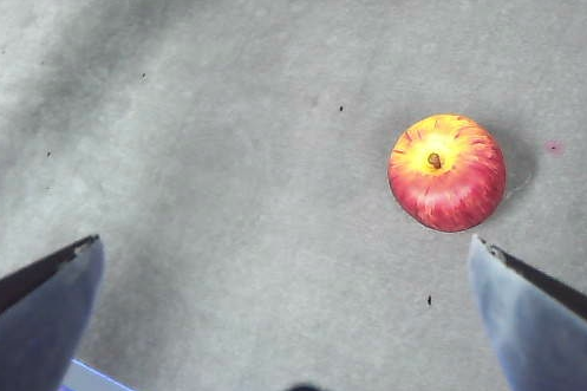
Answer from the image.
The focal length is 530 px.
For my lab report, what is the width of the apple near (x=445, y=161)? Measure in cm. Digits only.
7.1
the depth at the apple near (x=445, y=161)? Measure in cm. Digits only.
32.4
